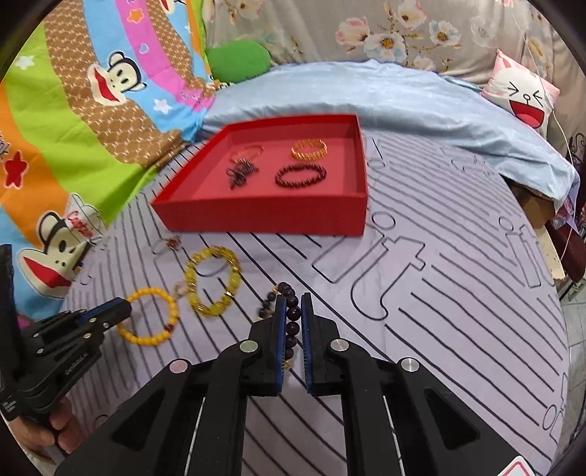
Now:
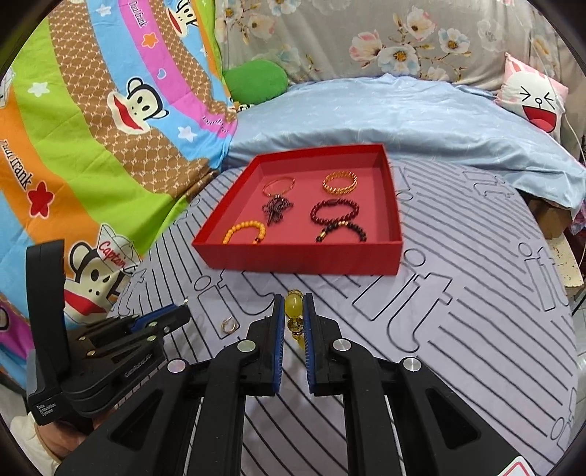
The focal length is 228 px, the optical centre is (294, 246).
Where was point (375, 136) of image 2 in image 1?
[351, 111]
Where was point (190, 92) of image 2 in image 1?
[170, 67]
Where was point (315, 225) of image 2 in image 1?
[279, 187]
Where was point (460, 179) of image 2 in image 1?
[437, 154]
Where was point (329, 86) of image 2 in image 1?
[311, 68]
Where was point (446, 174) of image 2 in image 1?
[422, 148]
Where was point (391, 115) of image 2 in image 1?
[370, 94]
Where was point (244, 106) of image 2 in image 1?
[224, 85]
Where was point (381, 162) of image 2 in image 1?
[354, 132]
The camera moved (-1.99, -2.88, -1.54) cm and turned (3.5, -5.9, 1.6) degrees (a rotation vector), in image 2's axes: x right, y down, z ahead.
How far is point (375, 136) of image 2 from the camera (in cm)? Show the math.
In image 1: (351, 111)
Lens distortion: too large to triangulate
Estimated depth ~ 43.8 cm
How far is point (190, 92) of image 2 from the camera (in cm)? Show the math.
In image 1: (170, 67)
Lens distortion: too large to triangulate
Estimated depth ~ 58.1 cm
